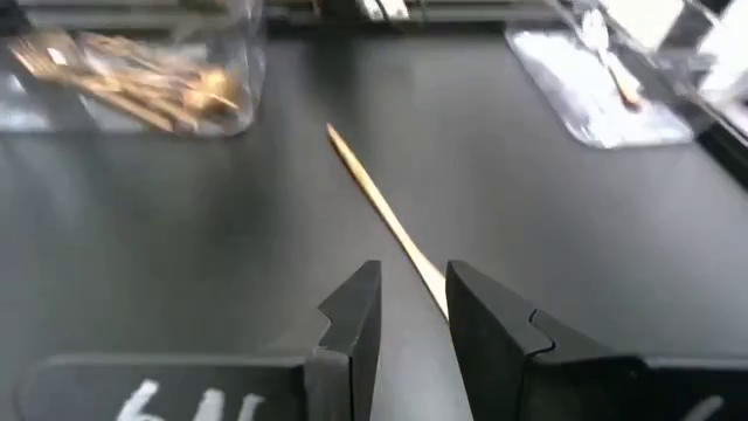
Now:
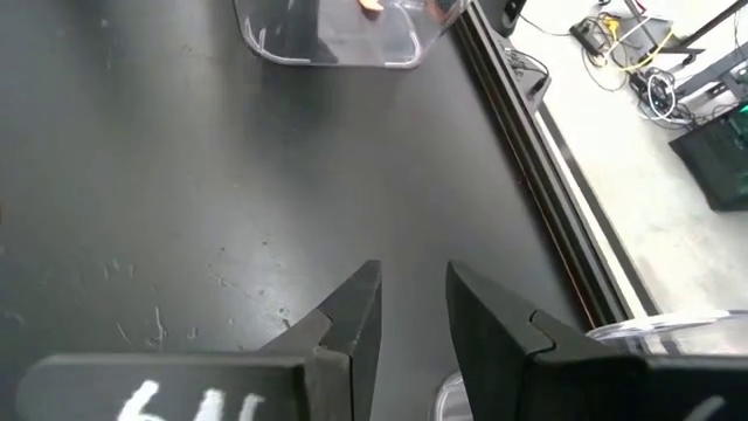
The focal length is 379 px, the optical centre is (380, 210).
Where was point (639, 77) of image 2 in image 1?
out of view
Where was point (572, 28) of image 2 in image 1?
[740, 92]
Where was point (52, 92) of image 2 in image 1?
[458, 227]
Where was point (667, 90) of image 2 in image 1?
out of view
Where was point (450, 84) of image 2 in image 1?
[723, 185]
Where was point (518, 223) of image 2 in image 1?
out of view
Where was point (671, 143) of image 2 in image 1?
out of view
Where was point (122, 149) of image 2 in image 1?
[510, 263]
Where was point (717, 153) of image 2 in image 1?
out of view
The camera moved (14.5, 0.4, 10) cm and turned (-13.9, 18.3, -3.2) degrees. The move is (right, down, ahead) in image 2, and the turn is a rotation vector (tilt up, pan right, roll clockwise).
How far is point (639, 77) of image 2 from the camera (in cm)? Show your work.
Same point in image 1: out of view, so can't triangulate
Estimated depth ≈ 222.9 cm
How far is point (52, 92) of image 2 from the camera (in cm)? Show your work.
Same point in image 1: (458, 227)
Lens distortion: small
Corrected for the turn = (458, 227) rotated by (13.9, -18.3, 3.2) degrees = (337, 135)
Parallax in x = 337 - 52 = 285 px
Pixels from centre = 337 - 380 = -43 px
Depth = (focal length * move right - pixels from centre * move ahead) / parallax = (379 * 14.5 - (-43) * 10) / 285 = (5495.5 - (-430)) / 285 = 5925.5 / 285 = 20.8 cm
